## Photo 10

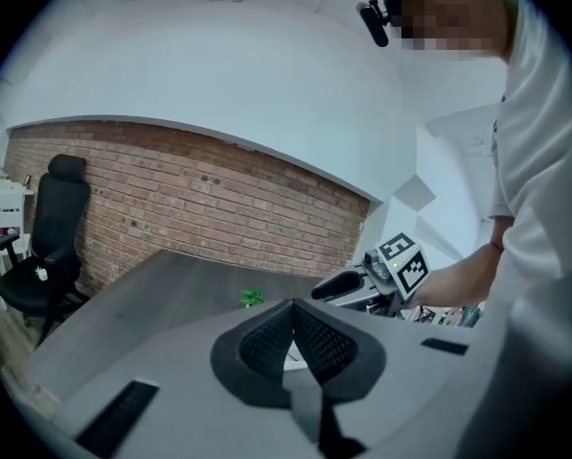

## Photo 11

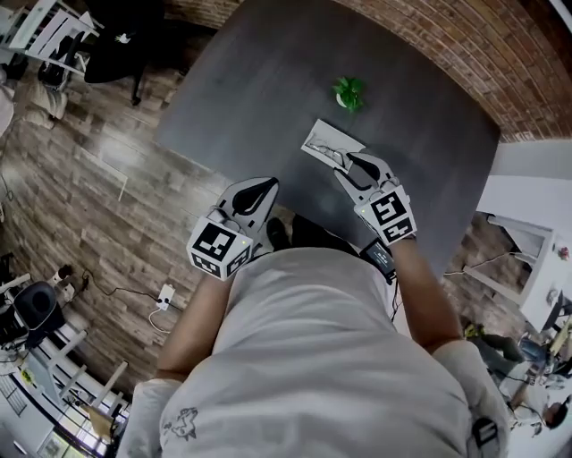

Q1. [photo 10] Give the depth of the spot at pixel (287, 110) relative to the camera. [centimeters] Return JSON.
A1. {"result_cm": 63.4}

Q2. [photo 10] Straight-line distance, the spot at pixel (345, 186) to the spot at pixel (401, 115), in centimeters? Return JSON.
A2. {"result_cm": 85.3}

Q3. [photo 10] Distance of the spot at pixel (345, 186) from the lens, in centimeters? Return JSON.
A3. {"result_cm": 86.9}

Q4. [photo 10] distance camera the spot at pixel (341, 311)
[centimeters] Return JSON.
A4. {"result_cm": 9.2}

